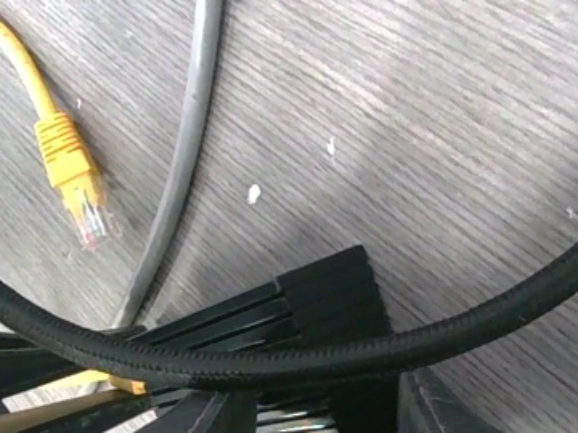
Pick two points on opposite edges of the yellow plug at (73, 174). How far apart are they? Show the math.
True size ≈ 4.2 cm
Edge pixels: (44, 119), (105, 236)
Apparent size = sqrt((105 - 44)^2 + (236 - 119)^2) = 132 px
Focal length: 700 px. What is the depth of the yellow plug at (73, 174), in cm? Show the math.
Depth = focal length * true size / apparent size = 700 * 4.2 / 132 = 22.3 cm
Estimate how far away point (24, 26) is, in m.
0.23
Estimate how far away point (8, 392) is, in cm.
17.7
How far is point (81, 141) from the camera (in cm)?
21.6
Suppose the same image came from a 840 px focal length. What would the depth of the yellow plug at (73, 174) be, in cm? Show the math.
Depth = focal length * true size / apparent size = 840 * 4.2 / 132 = 26.7 cm
